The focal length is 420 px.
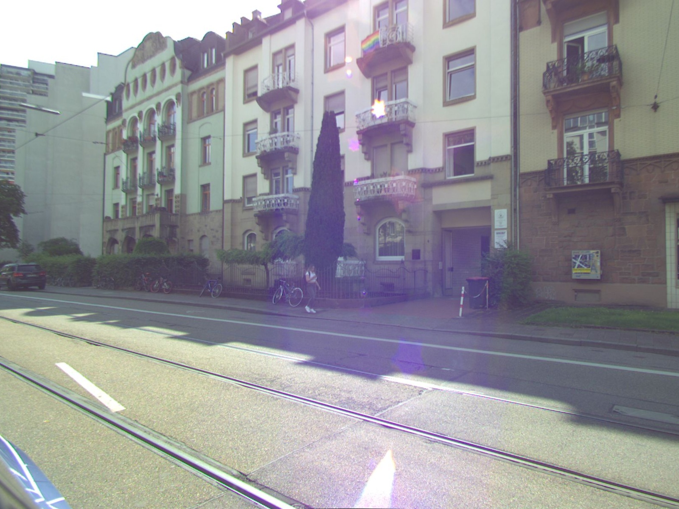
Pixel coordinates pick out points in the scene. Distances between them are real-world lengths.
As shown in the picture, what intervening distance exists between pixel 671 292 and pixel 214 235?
26.1 m

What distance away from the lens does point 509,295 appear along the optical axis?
571 inches

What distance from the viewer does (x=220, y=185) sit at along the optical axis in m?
30.1

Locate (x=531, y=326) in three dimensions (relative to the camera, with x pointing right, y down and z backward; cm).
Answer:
(488, 178, -1057)

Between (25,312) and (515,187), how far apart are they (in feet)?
59.9

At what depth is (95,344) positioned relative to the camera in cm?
847

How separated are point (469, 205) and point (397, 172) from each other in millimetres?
4208

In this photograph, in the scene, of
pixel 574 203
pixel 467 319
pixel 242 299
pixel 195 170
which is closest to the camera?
pixel 467 319

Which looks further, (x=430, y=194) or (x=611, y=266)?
(x=430, y=194)

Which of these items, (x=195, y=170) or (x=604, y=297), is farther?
(x=195, y=170)

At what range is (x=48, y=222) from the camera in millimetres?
56551

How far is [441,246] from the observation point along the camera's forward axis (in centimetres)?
1961

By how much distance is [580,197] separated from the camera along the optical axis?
50.3 feet

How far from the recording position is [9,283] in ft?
90.9

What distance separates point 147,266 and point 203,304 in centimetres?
1008

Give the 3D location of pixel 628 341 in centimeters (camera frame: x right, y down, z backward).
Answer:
(606, 177, -864)

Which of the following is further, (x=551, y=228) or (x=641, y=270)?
(x=551, y=228)

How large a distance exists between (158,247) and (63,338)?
753 inches

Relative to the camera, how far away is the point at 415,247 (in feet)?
63.8

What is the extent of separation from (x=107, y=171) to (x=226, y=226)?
68.3 feet

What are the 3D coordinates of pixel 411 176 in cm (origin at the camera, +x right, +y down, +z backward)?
(340, -356, -1966)

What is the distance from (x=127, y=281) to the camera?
25334 mm

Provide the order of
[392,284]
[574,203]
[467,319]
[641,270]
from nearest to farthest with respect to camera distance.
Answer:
1. [467,319]
2. [641,270]
3. [574,203]
4. [392,284]
